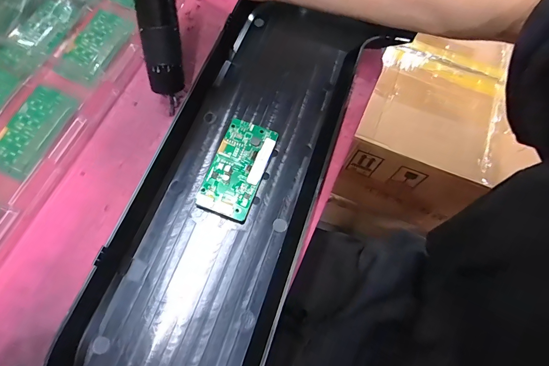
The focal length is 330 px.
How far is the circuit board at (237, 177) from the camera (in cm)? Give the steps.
Opposite edges: (254, 124), (218, 215)
Actual size ≈ 9.2 cm
Apparent size = √((254 − 218)² + (215 − 124)²) = 98 px
Distance from the camera = focal length × actual size / apparent size = 330 × 9.2 / 98 = 31.0 cm
